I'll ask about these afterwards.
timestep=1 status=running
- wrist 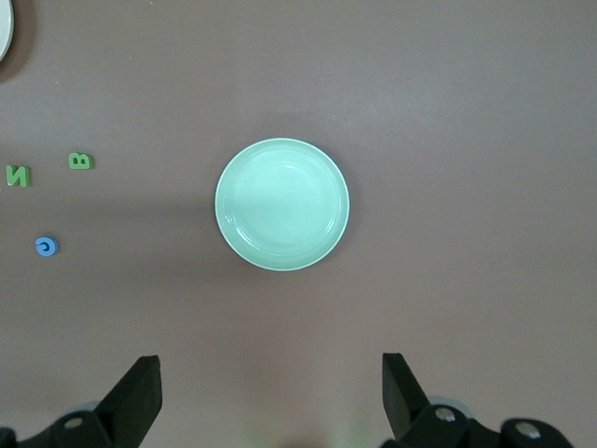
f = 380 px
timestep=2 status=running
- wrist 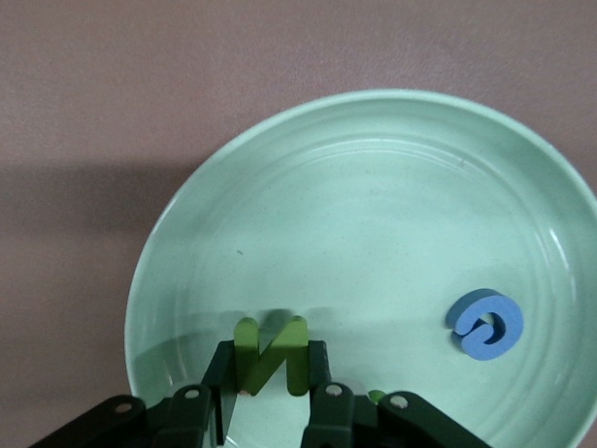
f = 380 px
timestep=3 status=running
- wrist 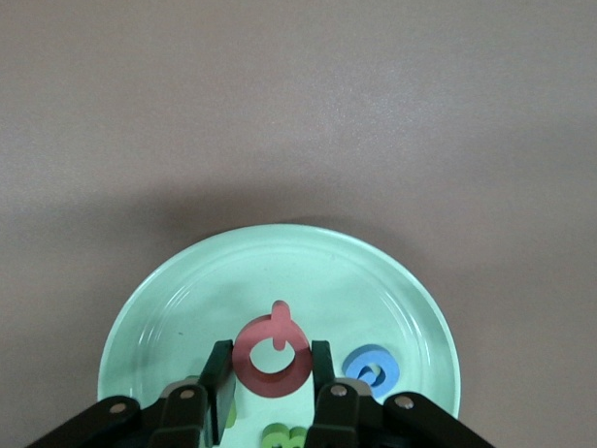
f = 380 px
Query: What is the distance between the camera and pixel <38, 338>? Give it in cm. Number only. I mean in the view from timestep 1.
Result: 63.2
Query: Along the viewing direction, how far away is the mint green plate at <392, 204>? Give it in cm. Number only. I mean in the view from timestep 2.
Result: 15.7
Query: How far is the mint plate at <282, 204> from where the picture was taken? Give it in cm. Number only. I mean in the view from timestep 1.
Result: 57.4
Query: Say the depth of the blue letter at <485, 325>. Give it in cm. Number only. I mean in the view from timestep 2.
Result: 16.4
